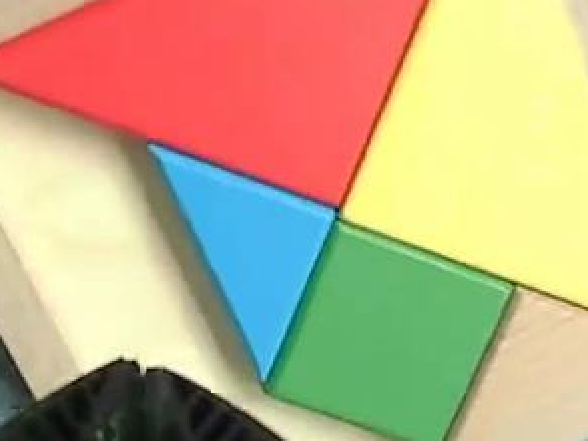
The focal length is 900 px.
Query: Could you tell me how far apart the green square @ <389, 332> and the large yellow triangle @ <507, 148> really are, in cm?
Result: 3.8 cm.
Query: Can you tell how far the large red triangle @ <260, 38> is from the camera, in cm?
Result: 14.7 cm.
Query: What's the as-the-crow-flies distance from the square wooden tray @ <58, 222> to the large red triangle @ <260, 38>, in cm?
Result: 4.8 cm.
